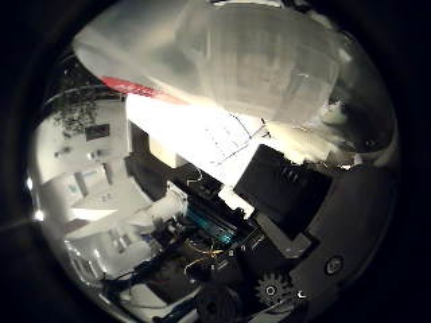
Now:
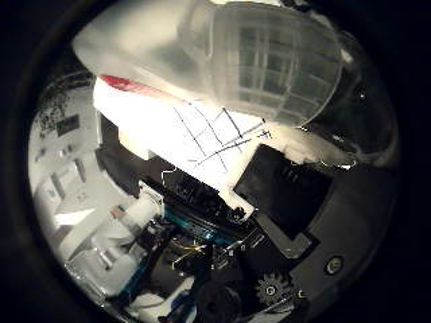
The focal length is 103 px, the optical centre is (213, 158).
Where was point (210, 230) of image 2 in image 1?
[227, 231]
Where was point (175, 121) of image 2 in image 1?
[200, 127]
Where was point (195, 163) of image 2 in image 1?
[216, 164]
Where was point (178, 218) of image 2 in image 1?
[199, 217]
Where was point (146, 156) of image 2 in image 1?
[173, 163]
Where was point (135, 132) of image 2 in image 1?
[165, 139]
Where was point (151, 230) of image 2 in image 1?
[171, 229]
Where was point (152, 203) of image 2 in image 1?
[177, 201]
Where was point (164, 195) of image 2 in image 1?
[188, 193]
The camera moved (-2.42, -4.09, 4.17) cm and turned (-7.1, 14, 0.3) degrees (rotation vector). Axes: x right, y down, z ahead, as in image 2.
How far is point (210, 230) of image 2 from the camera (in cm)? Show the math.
Same point in image 1: (227, 231)
Lens distortion: too large to triangulate
Depth by eye ≈ 35.1 cm
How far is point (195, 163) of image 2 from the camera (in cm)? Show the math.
Same point in image 1: (216, 164)
Lens distortion: small
With the camera's turn undone = (216, 164) rotated by (7.1, -14, -0.3) degrees = (190, 151)
Disparity in y = 151 - 163 = -12 px
Pixels from centre = 151 - 158 = -7 px
Depth = (focal length · move down - pixels from centre · move ahead) / disparity = (103 · (-4.09) - (-7) · 4.17) / (-12) = (-421.27 - (-29.19)) / (-12) = -392.08 / (-12) = 32.7 cm
